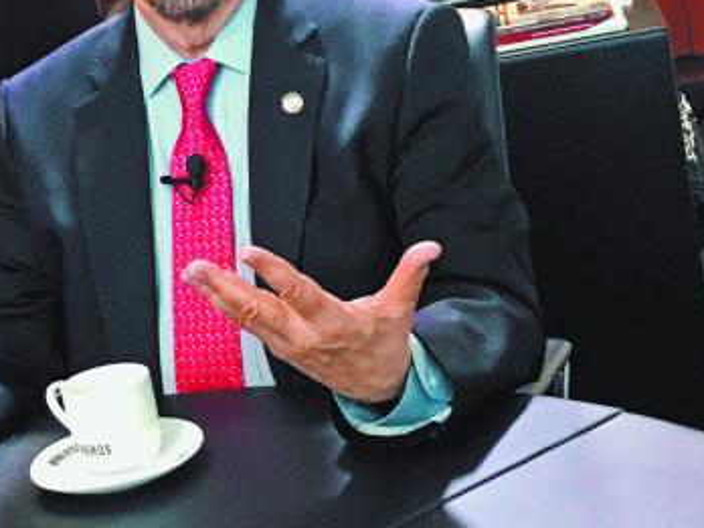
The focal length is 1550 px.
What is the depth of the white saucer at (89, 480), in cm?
137.1
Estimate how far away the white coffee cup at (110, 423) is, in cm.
136.0
